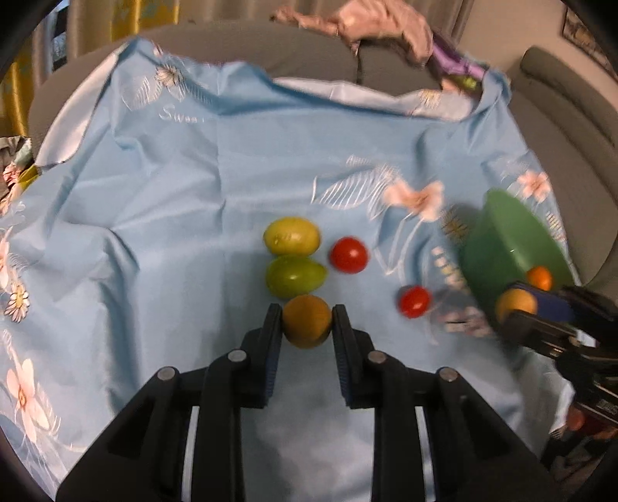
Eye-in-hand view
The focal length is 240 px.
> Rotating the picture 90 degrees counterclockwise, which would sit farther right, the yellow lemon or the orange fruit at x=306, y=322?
the orange fruit
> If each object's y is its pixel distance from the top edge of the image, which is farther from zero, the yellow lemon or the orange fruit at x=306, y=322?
the orange fruit
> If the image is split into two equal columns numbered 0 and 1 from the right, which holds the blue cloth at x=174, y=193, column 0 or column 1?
column 1
